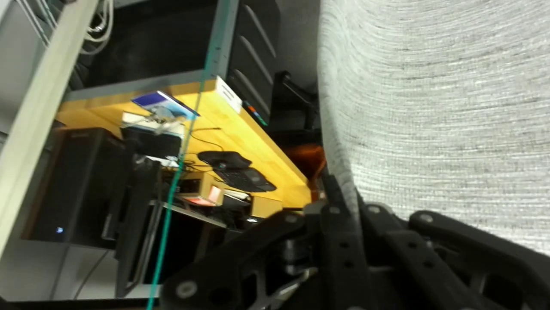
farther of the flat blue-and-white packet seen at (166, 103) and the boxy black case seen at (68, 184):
the boxy black case
